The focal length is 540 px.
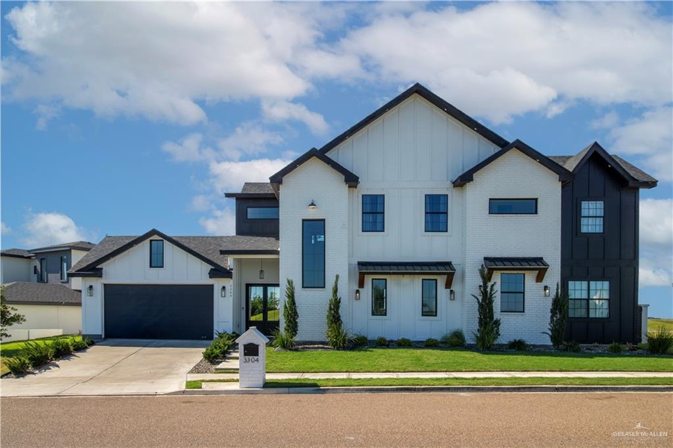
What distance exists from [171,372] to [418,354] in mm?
7634

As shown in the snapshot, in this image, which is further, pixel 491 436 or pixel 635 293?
pixel 635 293

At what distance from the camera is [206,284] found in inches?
846

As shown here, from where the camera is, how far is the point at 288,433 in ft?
30.7

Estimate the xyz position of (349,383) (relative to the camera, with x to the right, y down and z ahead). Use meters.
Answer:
(0.33, 3.90, 13.09)

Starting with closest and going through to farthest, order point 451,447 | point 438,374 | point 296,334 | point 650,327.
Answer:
point 451,447 < point 438,374 < point 296,334 < point 650,327

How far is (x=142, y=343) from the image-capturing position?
67.9ft

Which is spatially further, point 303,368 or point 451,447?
point 303,368

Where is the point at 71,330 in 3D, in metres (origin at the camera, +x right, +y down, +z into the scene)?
(-14.20, 5.70, 28.88)

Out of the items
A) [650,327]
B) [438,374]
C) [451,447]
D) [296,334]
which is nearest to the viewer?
[451,447]

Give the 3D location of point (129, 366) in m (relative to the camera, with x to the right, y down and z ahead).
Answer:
(-6.35, 4.38, 16.48)

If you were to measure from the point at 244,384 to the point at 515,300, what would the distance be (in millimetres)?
11028

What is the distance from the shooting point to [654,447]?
8672mm

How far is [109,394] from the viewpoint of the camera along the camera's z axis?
1299 cm

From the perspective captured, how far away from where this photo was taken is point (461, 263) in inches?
792

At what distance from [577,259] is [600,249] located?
96 centimetres

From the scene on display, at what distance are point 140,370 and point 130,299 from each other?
667 cm

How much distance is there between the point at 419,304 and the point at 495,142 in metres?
6.75

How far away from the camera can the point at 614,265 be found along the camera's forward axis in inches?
801

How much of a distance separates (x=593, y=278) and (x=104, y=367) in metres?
17.4

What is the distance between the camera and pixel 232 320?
21344 mm

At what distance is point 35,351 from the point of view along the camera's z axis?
1650 cm

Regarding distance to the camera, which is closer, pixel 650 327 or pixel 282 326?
pixel 282 326
